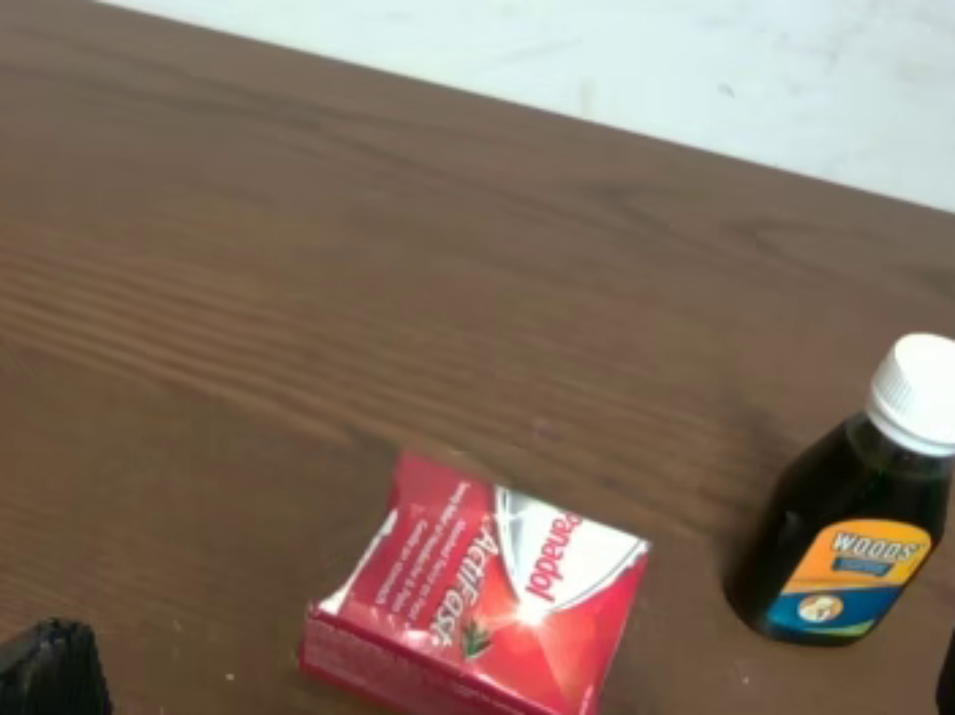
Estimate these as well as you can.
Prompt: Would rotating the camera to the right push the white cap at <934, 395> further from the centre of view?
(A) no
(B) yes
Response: (A)

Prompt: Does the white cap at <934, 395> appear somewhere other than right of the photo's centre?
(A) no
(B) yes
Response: (A)

